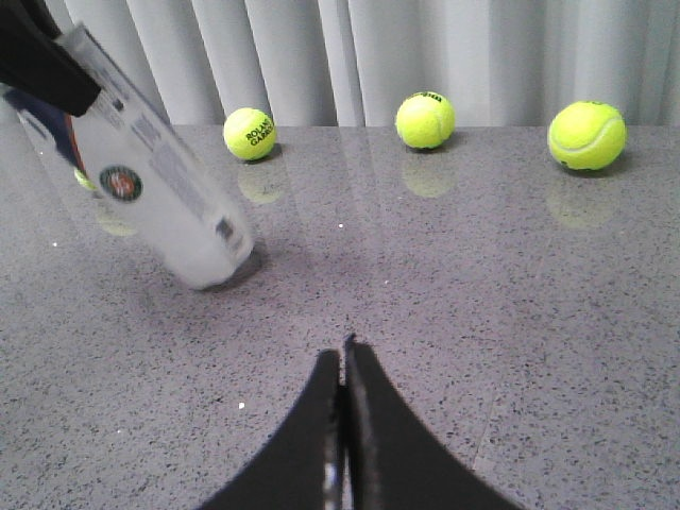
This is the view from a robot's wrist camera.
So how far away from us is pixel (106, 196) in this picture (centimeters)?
38.5 centimeters
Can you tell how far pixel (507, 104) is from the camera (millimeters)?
643 millimeters
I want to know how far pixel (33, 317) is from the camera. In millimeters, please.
459 millimeters
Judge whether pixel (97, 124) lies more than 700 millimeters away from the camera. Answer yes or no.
no
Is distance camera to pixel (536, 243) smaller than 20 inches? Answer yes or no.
yes
